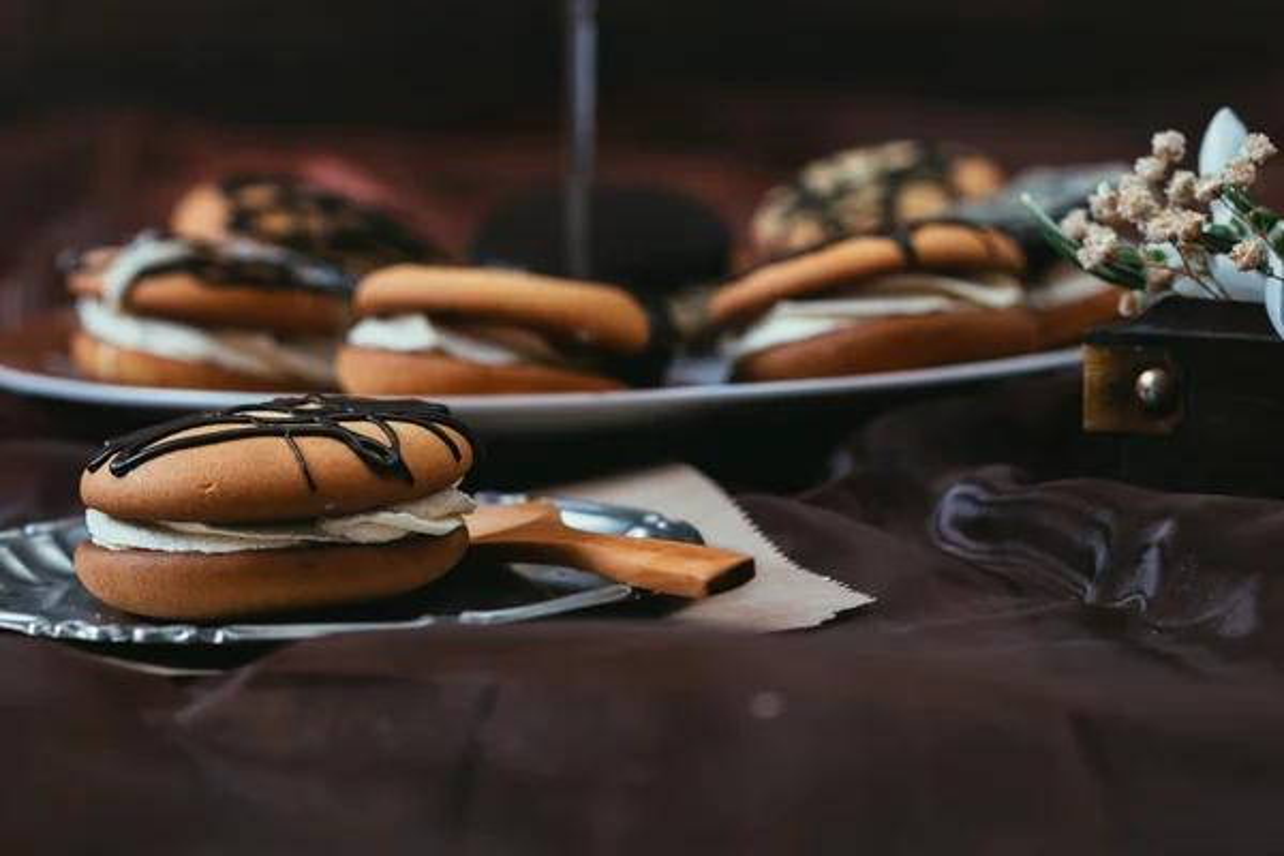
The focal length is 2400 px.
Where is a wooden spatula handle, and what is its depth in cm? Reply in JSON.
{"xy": [625, 559], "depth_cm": 45.6}
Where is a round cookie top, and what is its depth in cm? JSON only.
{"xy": [283, 461], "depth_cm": 43.9}
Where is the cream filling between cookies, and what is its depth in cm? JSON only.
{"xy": [287, 536], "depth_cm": 44.3}
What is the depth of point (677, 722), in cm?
38.9
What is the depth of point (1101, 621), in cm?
45.0
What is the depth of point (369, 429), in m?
0.455
